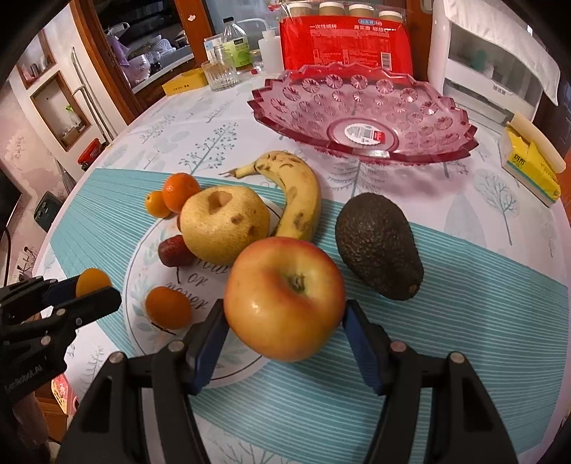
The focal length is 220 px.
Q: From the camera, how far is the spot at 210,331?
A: Looks like 8.6 centimeters.
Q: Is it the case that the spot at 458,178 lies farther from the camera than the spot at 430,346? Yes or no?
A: Yes
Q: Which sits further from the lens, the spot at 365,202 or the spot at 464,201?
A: I'd go with the spot at 464,201.
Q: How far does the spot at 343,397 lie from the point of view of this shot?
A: It's about 12.7 centimeters away.
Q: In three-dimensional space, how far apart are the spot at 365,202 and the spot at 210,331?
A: Roughly 12.4 centimeters.
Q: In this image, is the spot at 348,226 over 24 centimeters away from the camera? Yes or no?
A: No
